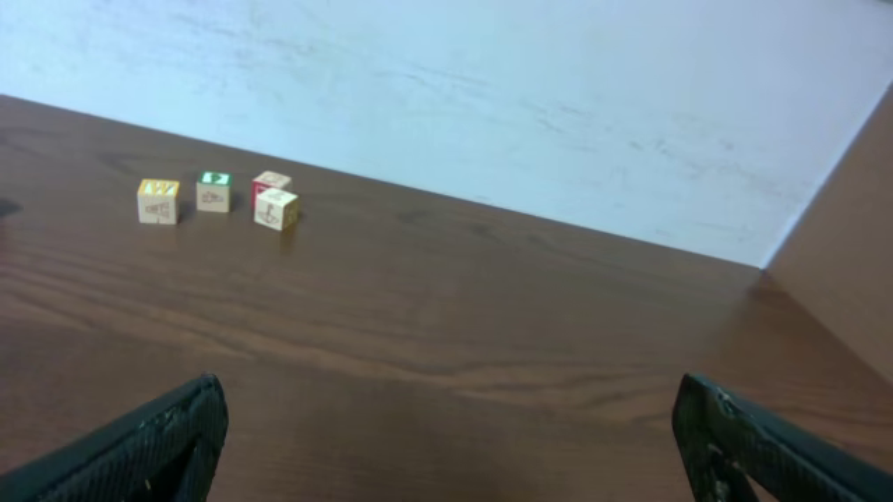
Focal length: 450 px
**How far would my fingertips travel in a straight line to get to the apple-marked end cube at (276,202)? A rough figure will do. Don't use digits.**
Thirty-nine centimetres.

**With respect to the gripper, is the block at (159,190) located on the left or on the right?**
Left.

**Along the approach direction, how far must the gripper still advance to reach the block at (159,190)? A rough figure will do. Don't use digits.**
Thirty-one centimetres.

